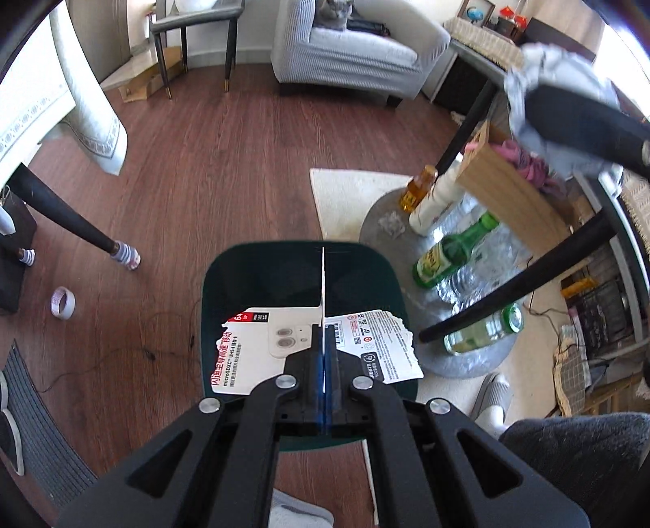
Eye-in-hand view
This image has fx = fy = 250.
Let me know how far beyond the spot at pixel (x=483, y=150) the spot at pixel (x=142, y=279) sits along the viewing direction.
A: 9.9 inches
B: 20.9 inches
A
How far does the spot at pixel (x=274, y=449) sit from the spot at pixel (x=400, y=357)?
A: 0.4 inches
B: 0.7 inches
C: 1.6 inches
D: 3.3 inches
D
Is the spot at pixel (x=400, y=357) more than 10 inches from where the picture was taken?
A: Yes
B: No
B
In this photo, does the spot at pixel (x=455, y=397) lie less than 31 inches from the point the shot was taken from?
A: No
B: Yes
B
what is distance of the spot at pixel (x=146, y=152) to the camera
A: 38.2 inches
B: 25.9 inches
B
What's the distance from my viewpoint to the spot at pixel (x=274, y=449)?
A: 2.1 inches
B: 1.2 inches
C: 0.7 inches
A
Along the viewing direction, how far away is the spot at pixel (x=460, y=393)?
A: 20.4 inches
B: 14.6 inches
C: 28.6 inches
A
